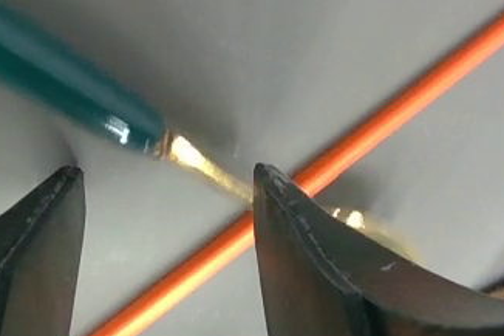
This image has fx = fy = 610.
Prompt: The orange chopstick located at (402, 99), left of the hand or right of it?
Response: right

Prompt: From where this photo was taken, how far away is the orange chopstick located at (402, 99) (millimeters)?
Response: 162

